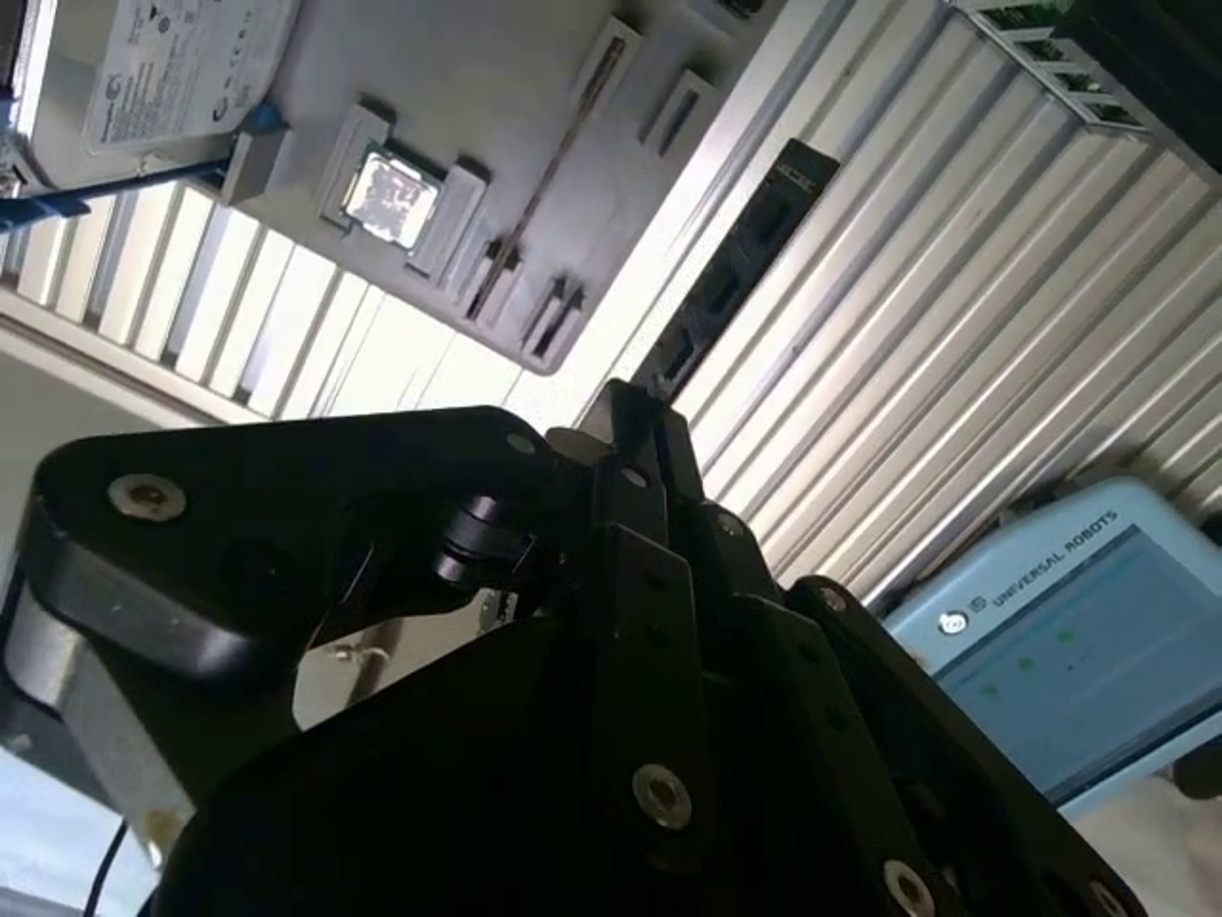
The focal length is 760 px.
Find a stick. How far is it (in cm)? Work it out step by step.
Position in the image: (741, 256)
Opposite edges: (655, 392), (815, 152)
Size in pixels = √((815 - 655)² + (392 - 152)²) = 288 px
Real size ≈ 5.5 cm
Distance from the camera = focal length · real size / size in pixels = 760 · 5.5 / 288 = 14.5 cm
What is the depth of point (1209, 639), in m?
0.435
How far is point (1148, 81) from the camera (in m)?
0.205
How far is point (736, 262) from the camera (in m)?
0.144
